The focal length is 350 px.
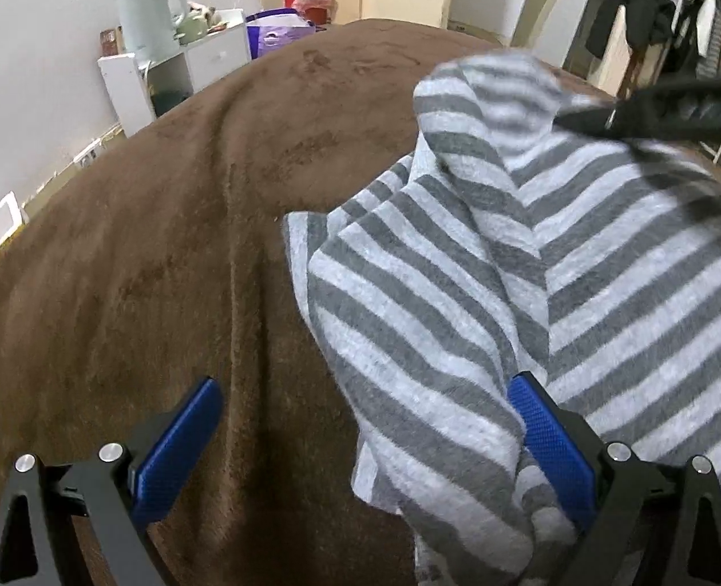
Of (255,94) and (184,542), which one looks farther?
(255,94)

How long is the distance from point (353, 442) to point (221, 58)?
112.8cm

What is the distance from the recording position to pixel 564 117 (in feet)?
0.484

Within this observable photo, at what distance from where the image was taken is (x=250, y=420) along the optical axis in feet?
0.452

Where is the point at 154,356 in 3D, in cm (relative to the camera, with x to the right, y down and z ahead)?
(-9.9, 3.1, 14.8)

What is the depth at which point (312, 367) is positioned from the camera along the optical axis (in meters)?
0.154

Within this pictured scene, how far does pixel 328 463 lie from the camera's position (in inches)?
5.24

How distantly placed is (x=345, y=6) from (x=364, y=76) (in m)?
2.147

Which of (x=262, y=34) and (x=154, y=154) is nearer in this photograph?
(x=154, y=154)

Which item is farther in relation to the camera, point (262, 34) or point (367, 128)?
point (262, 34)

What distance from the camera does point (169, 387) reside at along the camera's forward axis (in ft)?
0.463

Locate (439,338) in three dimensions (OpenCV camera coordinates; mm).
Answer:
(27, 16, 118)

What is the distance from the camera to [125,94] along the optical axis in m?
0.735

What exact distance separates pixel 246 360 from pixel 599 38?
6.375 feet

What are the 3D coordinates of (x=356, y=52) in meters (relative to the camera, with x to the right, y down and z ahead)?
(-0.004, -0.281, 0.344)

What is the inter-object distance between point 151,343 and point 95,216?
12.0 centimetres

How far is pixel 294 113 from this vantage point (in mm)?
262

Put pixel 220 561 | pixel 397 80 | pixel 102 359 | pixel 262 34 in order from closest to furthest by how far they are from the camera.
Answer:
1. pixel 220 561
2. pixel 102 359
3. pixel 397 80
4. pixel 262 34

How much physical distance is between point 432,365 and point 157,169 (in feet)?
0.760

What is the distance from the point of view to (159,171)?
21.5 cm

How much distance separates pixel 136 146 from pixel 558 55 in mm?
1962

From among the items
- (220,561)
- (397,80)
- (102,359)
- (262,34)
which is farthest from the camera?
(262,34)

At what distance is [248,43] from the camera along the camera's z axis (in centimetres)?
88.8
